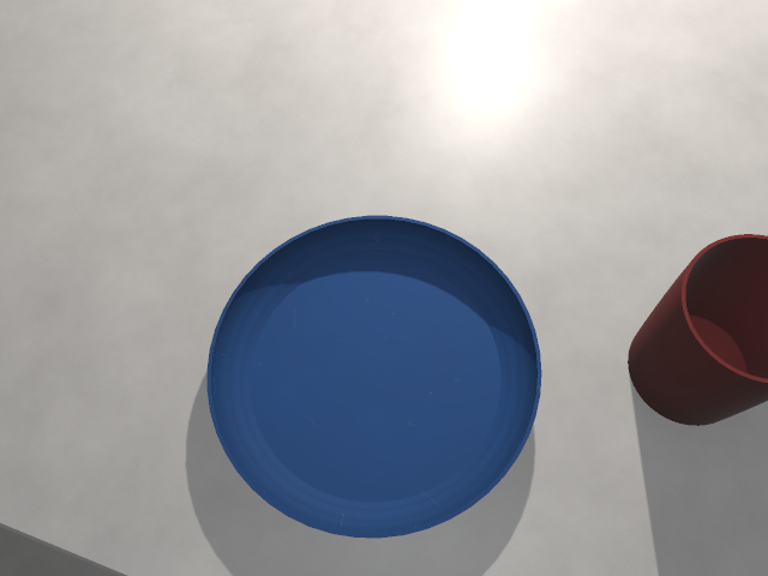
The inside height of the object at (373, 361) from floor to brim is 0.9 inches.
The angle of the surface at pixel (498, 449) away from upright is 48 degrees.
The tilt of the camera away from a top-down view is 24 degrees.
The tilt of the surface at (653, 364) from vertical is 2 degrees.
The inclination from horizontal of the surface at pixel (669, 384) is 88 degrees.
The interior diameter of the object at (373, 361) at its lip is 7.6 inches.
